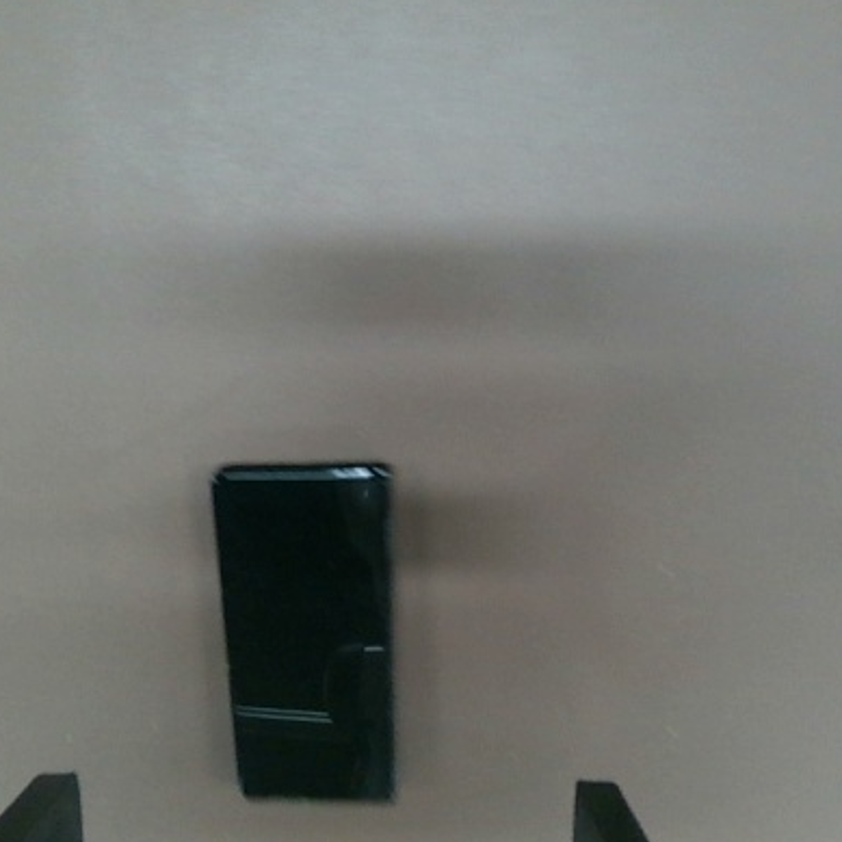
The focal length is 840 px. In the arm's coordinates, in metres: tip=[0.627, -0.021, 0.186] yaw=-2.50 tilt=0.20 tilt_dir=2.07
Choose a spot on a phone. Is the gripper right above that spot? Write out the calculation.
Phone: at (301, 524)
Spot straight below the gripper: (370, 506)
Gap right in the image ≈ -0.028 m
Gap up in the image ≈ -0.008 m
Image right, in the arm's axes = (cos(yaw), sin(yaw)) = (cos(-2.50), sin(-2.50)) = (-0.801, -0.598)
Image up, in the arm's axes = (-sin(yaw), cos(yaw)) = (0.598, -0.801)
Move = gap right × image right + gap up × image up = -0.028 × (-0.801, -0.598) + (-0.008) × (0.598, -0.801) = (0.018, 0.023) m
Goal = tip + move = (0.627, -0.021) + (0.018, 0.023) = (0.645, 0.002) m
Distance to move = √(0.018² + 0.023²) = 0.029 m
Lined up (within 0.02 m)? 0.029 ≥ 0.02, so no
